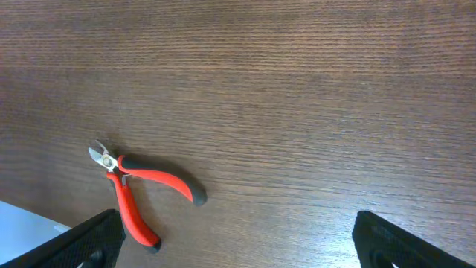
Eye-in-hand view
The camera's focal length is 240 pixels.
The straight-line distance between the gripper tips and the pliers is fifteen centimetres.
